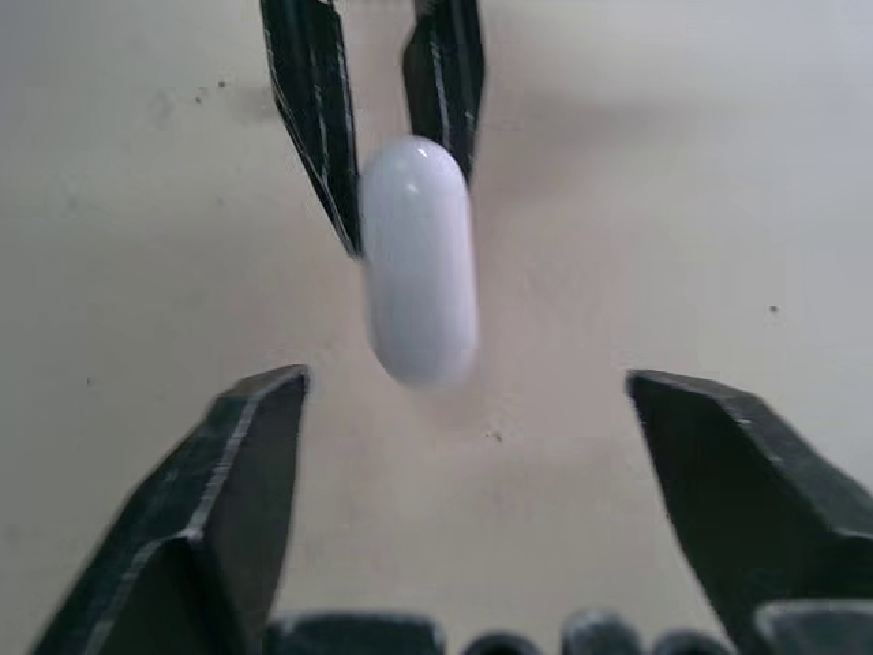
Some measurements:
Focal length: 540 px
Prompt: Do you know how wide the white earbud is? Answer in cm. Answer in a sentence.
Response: The real width of the white earbud is roughly 2.3 cm.

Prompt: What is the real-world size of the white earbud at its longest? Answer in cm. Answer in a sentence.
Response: Measured along its longest side, the white earbud is about 5.2 cm.

